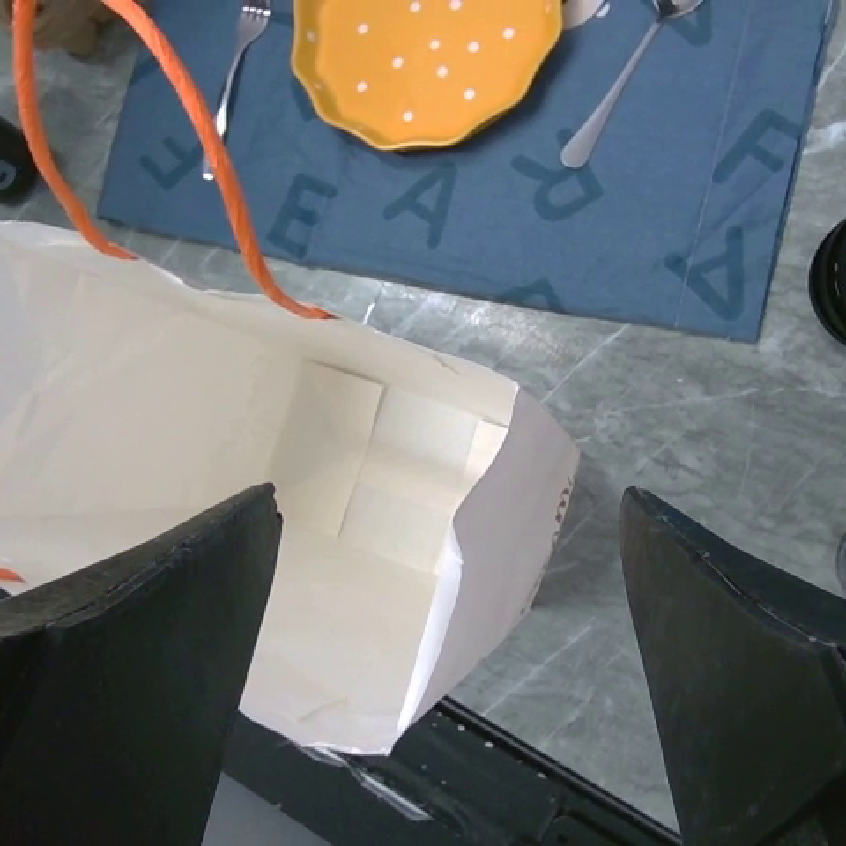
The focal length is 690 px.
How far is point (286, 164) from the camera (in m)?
0.512
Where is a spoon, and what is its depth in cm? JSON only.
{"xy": [575, 154], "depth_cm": 46.1}
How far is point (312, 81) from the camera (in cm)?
49.4
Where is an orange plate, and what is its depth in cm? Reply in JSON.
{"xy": [404, 74], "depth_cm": 48.8}
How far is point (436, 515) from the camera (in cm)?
46.8
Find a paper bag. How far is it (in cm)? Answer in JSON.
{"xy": [87, 397], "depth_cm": 30.8}
